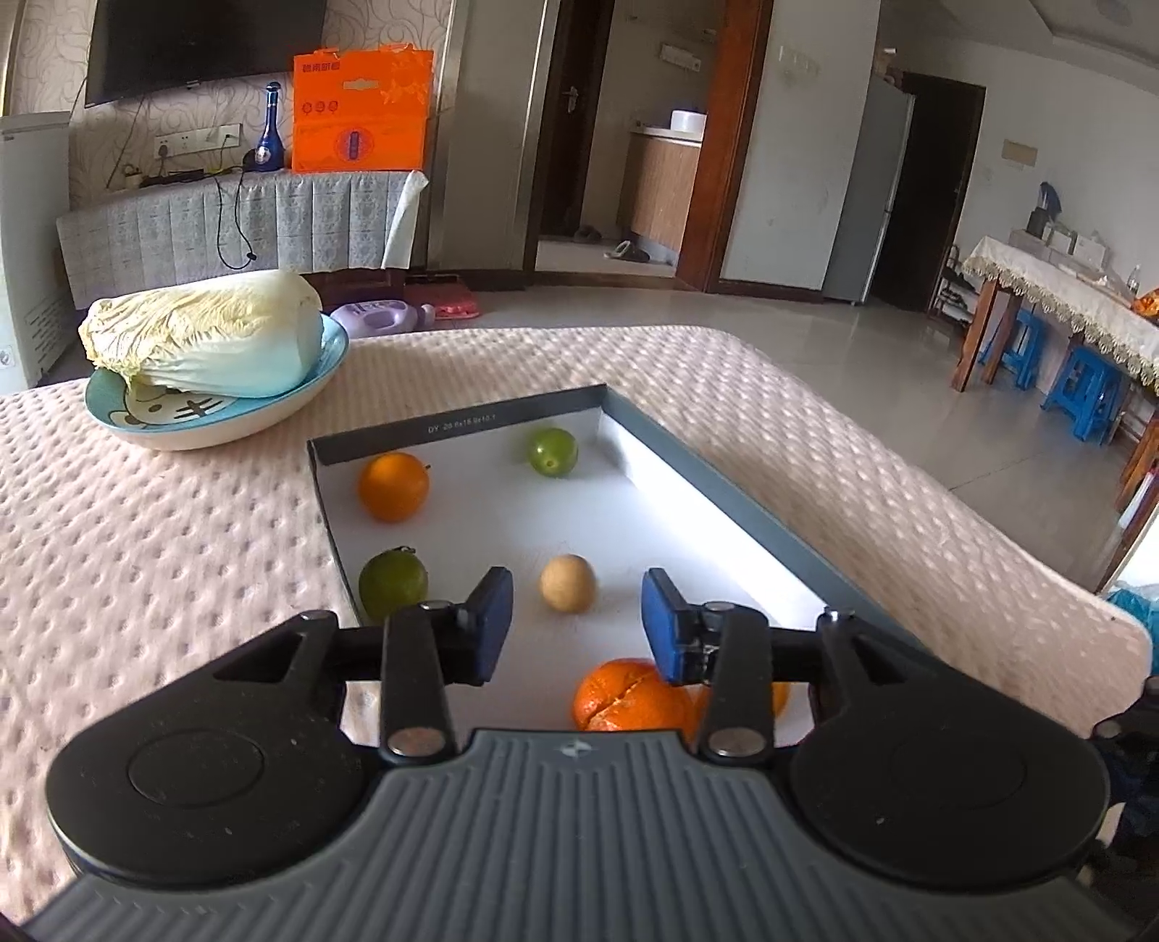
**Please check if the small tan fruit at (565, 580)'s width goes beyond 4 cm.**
No.

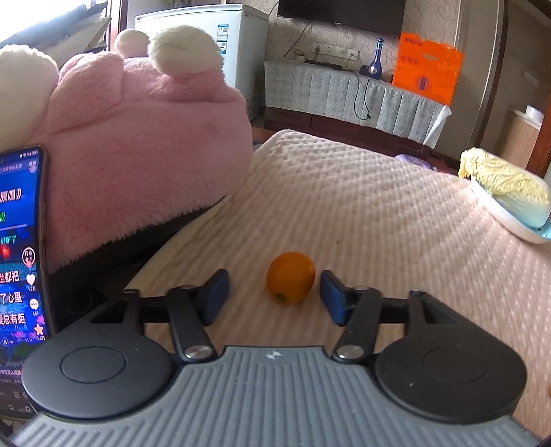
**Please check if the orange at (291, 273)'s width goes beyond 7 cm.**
No.

